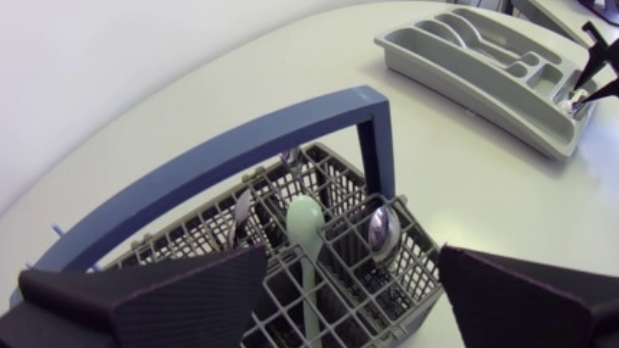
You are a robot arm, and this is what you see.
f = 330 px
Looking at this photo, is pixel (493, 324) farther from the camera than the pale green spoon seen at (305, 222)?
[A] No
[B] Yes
A
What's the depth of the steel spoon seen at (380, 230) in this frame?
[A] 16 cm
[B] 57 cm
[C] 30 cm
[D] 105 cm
A
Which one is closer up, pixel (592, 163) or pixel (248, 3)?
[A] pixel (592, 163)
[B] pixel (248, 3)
A
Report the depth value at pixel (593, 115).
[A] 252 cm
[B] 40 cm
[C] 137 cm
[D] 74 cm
B
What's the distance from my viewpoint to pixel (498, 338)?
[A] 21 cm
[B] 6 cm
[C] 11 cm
B
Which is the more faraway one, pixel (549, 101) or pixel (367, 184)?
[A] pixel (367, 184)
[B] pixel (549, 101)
B
